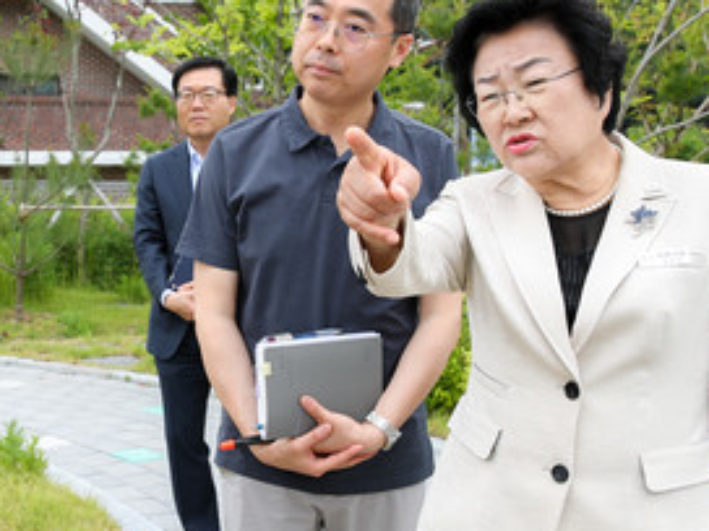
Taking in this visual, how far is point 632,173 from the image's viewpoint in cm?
184

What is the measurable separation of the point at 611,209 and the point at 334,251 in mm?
600

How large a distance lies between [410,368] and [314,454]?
272 millimetres

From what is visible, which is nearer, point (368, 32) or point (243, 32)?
point (368, 32)

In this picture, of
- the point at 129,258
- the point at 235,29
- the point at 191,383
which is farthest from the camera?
the point at 129,258

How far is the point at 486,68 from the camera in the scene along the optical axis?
181 cm

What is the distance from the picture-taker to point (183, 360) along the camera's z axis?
4.05 m

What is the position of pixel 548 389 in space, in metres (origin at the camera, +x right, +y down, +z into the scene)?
(0.29, 0.19, 1.77)

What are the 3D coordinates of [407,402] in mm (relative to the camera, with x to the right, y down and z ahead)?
(102, 269, 2204)

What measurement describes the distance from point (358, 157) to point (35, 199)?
10568 millimetres

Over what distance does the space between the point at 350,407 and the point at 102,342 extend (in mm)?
8280

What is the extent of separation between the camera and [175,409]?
4097 mm

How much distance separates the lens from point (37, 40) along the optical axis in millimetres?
11699

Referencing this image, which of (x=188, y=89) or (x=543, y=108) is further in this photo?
(x=188, y=89)

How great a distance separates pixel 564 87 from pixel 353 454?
78 cm

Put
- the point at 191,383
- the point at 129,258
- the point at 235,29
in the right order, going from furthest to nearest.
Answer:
the point at 129,258
the point at 235,29
the point at 191,383

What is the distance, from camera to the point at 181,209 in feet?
13.9

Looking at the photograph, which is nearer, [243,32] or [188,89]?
[188,89]

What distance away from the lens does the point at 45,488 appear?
16.7 ft

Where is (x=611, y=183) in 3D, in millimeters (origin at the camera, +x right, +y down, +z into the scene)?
(412, -133, 1883)

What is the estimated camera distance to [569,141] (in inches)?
69.9

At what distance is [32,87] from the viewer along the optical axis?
38.4 ft

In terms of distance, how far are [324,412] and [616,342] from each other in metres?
0.58
